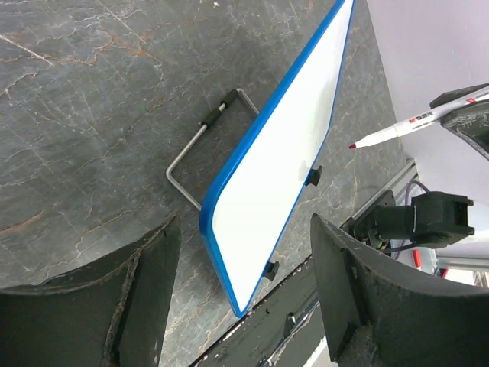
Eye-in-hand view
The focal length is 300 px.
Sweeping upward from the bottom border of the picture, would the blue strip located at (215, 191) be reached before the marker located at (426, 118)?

yes

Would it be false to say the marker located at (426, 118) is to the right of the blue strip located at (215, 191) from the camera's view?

no

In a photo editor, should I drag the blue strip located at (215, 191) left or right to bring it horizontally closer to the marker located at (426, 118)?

right

